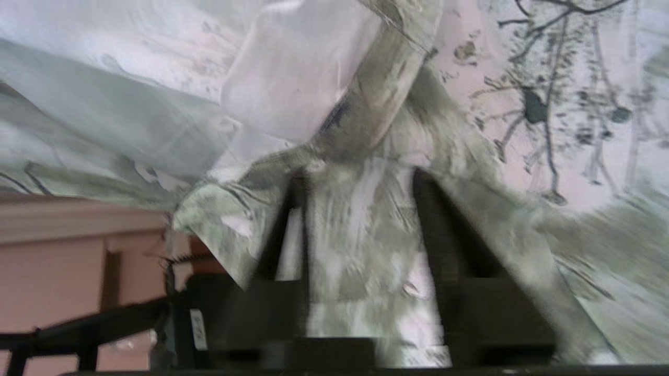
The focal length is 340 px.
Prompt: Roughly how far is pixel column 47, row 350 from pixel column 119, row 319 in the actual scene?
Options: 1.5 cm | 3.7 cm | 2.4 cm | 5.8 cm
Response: 5.8 cm

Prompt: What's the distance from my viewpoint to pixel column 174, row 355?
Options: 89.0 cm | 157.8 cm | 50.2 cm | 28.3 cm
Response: 28.3 cm

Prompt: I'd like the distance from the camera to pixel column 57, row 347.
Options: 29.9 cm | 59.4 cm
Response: 29.9 cm

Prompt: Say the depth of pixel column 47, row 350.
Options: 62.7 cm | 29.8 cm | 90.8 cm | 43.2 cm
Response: 29.8 cm

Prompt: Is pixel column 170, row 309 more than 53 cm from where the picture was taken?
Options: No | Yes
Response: No

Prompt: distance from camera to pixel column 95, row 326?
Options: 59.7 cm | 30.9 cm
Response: 30.9 cm

